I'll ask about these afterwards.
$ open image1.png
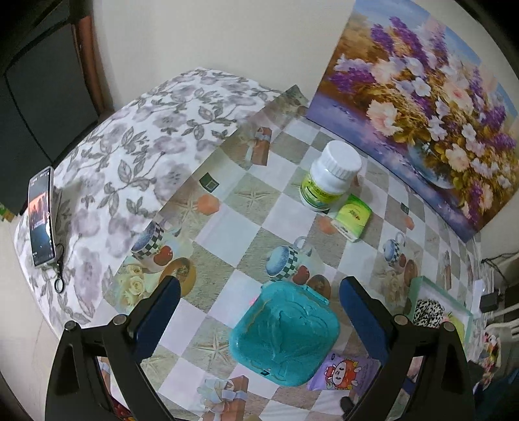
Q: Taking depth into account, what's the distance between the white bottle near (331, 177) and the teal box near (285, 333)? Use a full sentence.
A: The white bottle near (331, 177) and the teal box near (285, 333) are 17.8 cm apart.
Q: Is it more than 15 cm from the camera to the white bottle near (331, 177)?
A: Yes
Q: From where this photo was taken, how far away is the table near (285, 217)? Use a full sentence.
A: The table near (285, 217) appears at a camera distance of 28.1 cm.
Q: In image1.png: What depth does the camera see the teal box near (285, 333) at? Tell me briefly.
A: The depth of the teal box near (285, 333) is 13.7 cm.
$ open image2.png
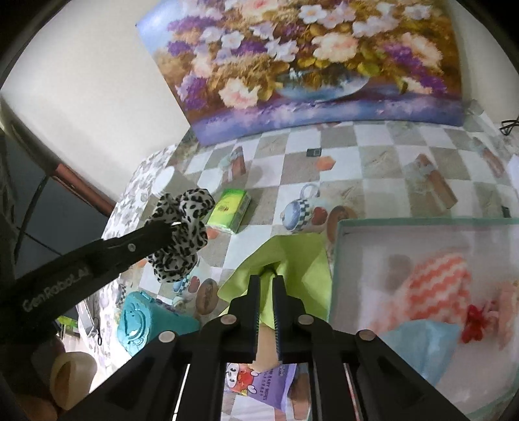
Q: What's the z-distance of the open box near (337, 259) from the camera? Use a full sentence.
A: The distance between the camera and the open box near (337, 259) comes out to 19.0 cm.
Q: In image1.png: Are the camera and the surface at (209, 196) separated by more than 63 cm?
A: No
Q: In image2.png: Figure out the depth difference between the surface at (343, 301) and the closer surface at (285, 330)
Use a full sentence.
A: Subtracting the depth of the surface at (285, 330) from that of the surface at (343, 301) gives 11.3 cm.
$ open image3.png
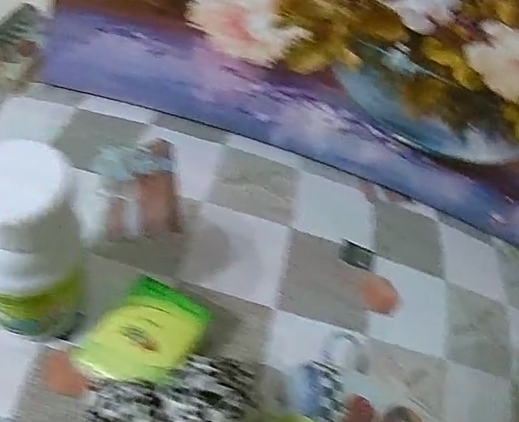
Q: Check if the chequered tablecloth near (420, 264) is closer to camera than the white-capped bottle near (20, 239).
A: No
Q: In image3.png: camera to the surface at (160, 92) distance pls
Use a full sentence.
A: Looking through the camera, the surface at (160, 92) is about 38.7 cm away.
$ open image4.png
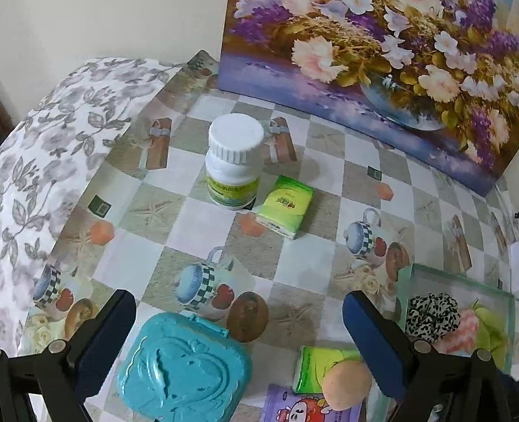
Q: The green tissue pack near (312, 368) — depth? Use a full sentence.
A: Looking through the camera, the green tissue pack near (312, 368) is about 20.2 cm away.
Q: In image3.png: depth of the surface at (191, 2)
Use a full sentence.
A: The z-distance from the camera to the surface at (191, 2) is 34.6 cm.
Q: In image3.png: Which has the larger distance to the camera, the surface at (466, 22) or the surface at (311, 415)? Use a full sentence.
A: Of the surface at (466, 22) and the surface at (311, 415), the one sitting further away is the surface at (466, 22).
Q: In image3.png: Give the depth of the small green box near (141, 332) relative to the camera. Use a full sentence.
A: The distance from the camera to the small green box near (141, 332) is 24.2 cm.
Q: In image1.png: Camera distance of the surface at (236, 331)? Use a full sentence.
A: Judging by eye, the surface at (236, 331) is 13.9 cm from the camera.
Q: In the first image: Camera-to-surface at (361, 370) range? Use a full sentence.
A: The distance between the camera and the surface at (361, 370) comes out to 18.5 cm.
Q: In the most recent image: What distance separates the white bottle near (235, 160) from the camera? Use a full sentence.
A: The white bottle near (235, 160) has a depth from the camera of 22.1 cm.
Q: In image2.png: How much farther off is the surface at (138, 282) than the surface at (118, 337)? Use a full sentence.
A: Relative to the surface at (118, 337), the surface at (138, 282) is further back by 14.4 cm.
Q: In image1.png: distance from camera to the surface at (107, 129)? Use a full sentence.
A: Seen from the camera, the surface at (107, 129) lies at a depth of 30.7 cm.
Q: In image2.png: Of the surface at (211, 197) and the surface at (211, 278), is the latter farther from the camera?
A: Yes
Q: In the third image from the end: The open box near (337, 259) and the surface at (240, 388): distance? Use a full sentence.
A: In the real scene, the open box near (337, 259) and the surface at (240, 388) are separated by 17.4 cm, point to point.
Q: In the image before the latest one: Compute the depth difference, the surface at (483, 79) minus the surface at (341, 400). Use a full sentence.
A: With the surface at (341, 400) set to zero depth, the surface at (483, 79) sits at 7.7 cm.
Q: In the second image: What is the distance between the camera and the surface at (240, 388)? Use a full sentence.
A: The surface at (240, 388) lies at roughly 16.3 cm from the camera.
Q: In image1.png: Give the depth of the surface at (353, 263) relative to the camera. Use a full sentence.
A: The image puts the surface at (353, 263) at a depth of 26.8 cm.
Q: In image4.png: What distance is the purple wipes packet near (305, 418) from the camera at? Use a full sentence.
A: The camera is separated from the purple wipes packet near (305, 418) by 18.0 cm.
